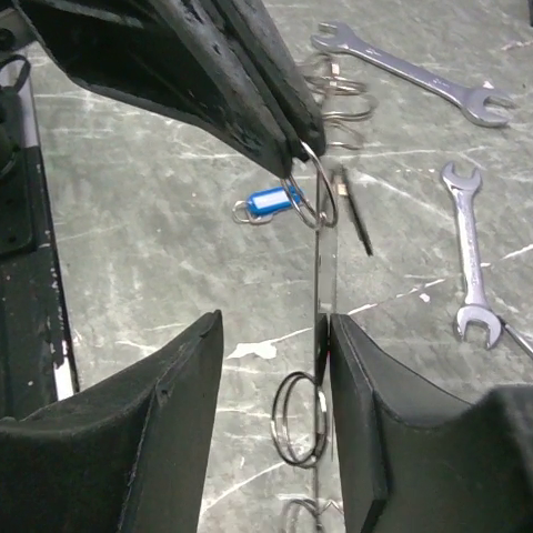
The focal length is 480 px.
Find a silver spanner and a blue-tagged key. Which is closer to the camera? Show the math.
Silver spanner: at (337, 41), depth ≈ 51.5 cm
Blue-tagged key: at (255, 211), depth ≈ 39.9 cm
Depths: 39.9 < 51.5
Closer: blue-tagged key
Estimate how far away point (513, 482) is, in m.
0.034
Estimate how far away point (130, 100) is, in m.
0.123
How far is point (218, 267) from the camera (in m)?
0.377
